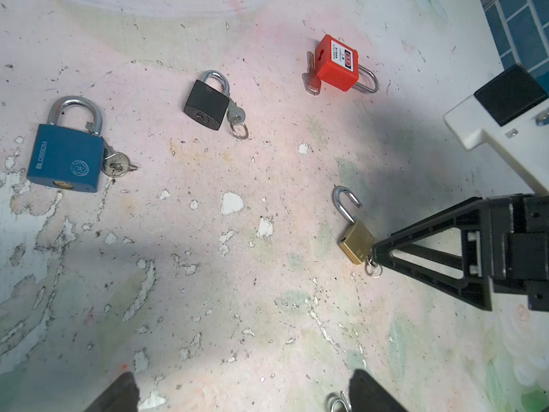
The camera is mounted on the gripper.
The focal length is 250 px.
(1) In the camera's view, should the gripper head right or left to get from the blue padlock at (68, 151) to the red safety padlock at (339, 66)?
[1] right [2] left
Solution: [1]
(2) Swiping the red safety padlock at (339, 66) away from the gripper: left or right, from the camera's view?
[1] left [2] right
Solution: [2]
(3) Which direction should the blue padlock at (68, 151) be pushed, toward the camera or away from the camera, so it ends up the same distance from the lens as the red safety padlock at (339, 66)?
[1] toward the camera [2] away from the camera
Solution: [2]
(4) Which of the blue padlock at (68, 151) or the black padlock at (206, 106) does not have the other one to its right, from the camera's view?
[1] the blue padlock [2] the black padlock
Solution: [2]
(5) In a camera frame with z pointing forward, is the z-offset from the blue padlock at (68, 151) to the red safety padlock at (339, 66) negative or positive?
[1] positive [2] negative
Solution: [1]
